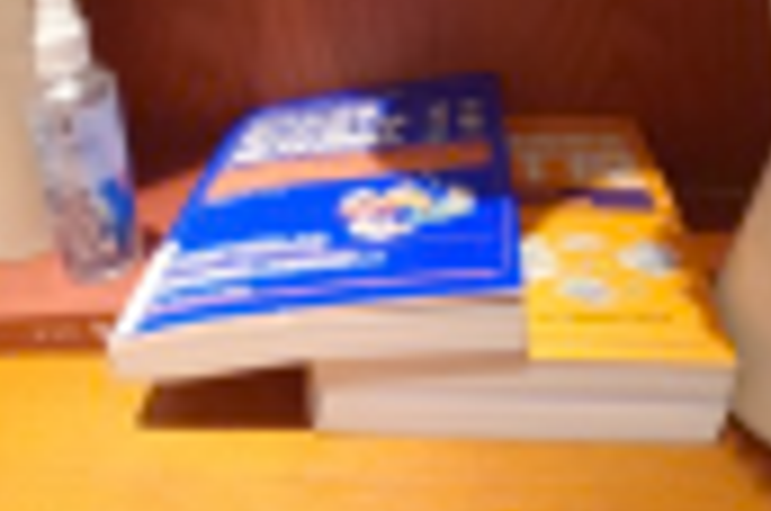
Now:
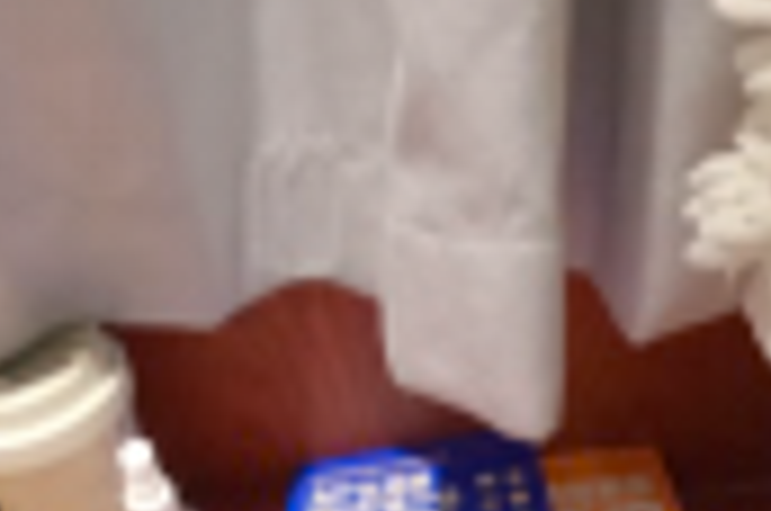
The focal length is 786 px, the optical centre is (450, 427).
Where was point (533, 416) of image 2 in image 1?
out of view
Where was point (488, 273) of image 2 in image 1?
out of view
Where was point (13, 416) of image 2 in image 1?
out of view
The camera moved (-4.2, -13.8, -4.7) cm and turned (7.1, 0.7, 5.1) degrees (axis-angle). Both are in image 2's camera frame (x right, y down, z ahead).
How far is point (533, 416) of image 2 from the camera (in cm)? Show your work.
In image 1: out of view, so can't triangulate
Estimated depth ≈ 25.7 cm
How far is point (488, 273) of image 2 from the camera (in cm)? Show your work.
In image 1: out of view, so can't triangulate
Estimated depth ≈ 23.3 cm
